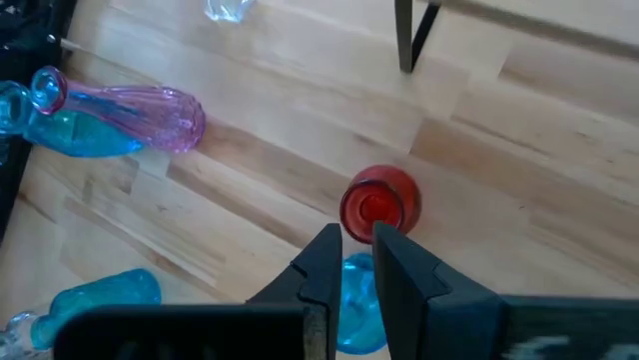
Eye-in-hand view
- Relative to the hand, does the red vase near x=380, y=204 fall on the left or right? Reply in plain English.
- The red vase near x=380, y=204? right.
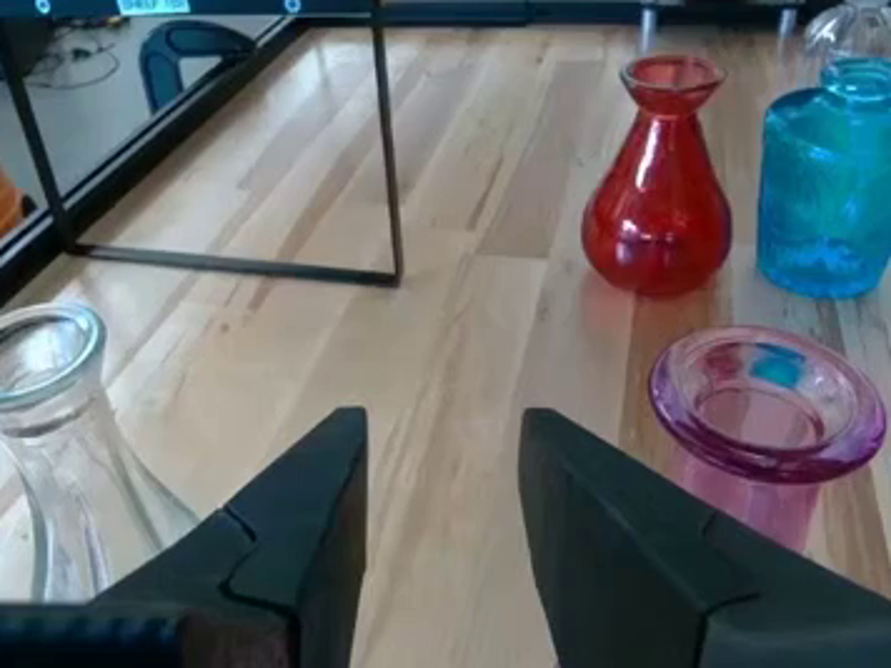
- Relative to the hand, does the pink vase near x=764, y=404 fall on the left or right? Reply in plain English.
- The pink vase near x=764, y=404? right.
